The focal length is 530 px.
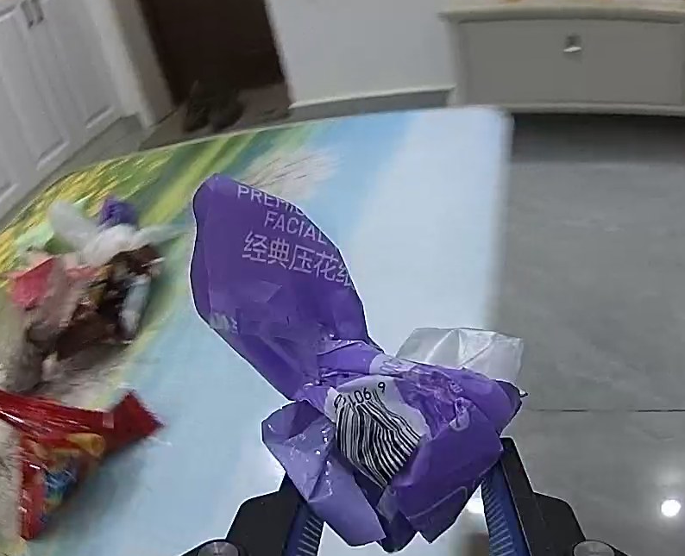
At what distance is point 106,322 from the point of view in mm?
294

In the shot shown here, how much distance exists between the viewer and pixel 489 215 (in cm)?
32.0

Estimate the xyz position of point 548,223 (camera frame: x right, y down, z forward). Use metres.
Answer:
(0.435, -0.121, 1.071)

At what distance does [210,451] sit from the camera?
230 mm

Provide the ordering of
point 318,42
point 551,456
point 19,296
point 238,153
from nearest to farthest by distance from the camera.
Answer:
1. point 19,296
2. point 238,153
3. point 551,456
4. point 318,42

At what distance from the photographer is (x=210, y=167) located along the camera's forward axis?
1.638 ft

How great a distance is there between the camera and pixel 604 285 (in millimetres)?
885

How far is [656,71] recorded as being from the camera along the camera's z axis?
1098 millimetres

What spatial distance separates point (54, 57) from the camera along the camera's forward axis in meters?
2.02

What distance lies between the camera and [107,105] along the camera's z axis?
7.851ft

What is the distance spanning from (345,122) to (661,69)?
3.455 feet

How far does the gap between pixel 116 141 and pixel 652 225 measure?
2370 mm

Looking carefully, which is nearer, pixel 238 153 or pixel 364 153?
pixel 364 153

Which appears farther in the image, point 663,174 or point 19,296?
point 663,174

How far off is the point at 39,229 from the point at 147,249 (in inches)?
5.31

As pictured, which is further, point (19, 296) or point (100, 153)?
point (100, 153)

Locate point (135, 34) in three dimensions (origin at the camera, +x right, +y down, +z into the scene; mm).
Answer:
(-1044, -1205, 2301)

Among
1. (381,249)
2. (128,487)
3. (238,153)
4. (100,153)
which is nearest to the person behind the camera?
(128,487)

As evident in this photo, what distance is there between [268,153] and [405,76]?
128.7 cm

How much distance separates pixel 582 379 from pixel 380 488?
2.464ft

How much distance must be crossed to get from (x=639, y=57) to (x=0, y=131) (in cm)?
224.0

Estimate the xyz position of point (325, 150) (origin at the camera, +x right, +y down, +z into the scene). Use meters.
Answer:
(-0.016, -0.112, 0.457)

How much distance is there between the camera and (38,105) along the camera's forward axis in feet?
6.47
